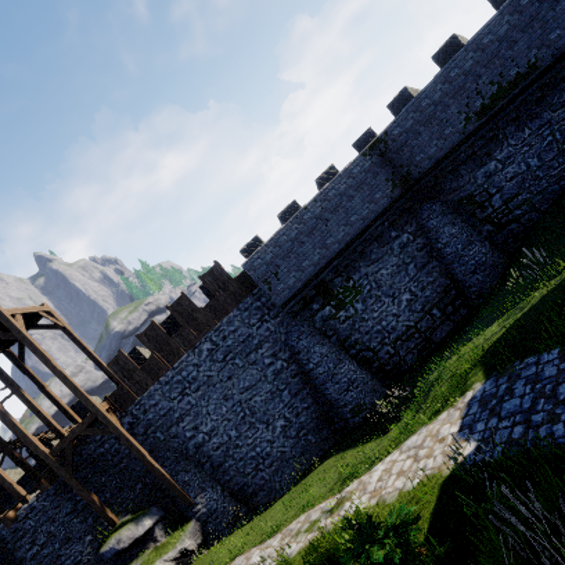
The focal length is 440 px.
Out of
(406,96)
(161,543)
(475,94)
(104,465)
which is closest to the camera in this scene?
(475,94)

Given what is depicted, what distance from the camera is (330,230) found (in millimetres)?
20246

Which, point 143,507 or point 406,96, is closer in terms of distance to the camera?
point 143,507

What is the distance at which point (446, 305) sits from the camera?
20.9 meters

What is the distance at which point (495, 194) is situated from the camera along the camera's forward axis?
1916 cm

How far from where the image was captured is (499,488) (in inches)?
258

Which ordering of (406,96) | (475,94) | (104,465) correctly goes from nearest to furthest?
(475,94) < (104,465) < (406,96)

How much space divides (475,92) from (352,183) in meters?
5.90

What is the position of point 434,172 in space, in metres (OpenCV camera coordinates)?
(6.69, -4.80, 19.63)

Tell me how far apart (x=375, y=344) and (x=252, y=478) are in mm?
8639

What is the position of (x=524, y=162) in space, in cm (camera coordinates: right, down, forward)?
(981, -482, 1805)

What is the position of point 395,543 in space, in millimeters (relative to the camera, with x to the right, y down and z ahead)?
(1735, 3988, 6506)

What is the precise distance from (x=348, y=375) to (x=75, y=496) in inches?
526

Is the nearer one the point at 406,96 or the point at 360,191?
the point at 360,191

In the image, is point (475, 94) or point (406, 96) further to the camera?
point (406, 96)

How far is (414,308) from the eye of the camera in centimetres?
2082

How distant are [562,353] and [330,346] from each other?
1198cm

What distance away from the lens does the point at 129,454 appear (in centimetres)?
2034

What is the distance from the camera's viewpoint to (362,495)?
1005 cm

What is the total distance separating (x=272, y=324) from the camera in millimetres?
20618

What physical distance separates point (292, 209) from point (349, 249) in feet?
18.0

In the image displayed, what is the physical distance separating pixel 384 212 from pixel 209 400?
38.9 ft

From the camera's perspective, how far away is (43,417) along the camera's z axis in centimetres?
2107
